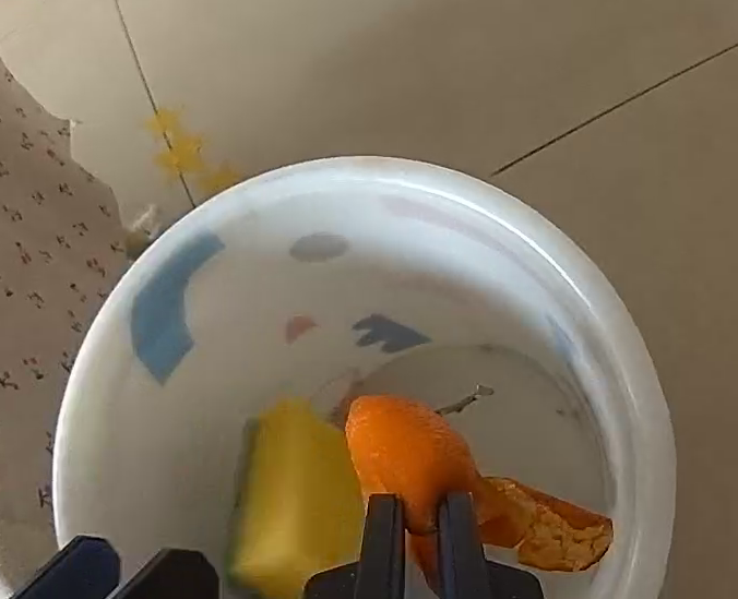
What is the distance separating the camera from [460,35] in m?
0.588

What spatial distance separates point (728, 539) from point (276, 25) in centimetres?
61.9

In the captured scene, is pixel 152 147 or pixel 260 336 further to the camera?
pixel 152 147

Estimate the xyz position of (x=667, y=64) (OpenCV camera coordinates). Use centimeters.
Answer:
(25.8, -21.1, 52.7)

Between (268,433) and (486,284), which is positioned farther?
(268,433)

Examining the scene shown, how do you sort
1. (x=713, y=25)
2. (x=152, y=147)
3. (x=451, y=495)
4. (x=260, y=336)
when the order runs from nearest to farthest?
(x=451, y=495) < (x=260, y=336) < (x=713, y=25) < (x=152, y=147)

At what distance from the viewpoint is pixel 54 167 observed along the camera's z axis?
1.400 ft

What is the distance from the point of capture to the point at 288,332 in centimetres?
28.8

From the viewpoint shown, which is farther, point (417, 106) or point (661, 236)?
point (417, 106)

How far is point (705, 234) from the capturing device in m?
0.474

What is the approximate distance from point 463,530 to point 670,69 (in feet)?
1.784

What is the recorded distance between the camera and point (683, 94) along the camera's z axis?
51.4 centimetres

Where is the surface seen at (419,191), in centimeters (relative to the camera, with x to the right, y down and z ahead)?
(1.4, -3.1, 19.1)

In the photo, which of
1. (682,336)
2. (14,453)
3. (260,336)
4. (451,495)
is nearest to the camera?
(451,495)

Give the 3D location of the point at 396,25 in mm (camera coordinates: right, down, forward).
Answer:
(23, -263, 610)

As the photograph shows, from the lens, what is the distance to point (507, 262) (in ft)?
0.657

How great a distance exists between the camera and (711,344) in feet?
1.470

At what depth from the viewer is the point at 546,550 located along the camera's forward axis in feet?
0.447

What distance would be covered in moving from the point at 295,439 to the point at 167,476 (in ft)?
0.190

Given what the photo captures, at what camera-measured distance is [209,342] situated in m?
0.252

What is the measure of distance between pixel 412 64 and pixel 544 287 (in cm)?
45.6

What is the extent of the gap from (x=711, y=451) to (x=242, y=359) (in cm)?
34.0

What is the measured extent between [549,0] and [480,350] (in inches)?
15.78
